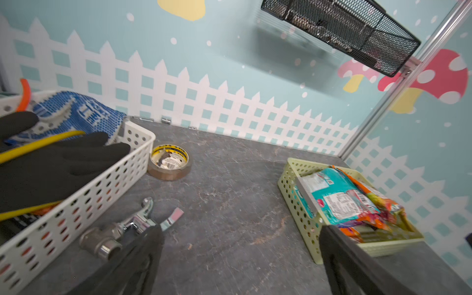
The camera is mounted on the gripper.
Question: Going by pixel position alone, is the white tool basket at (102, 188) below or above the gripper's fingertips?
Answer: Above

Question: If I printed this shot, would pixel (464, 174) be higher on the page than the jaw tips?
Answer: Yes

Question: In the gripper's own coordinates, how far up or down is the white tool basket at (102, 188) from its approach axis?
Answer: Down: 0.066m

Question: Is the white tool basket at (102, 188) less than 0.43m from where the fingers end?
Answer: Yes

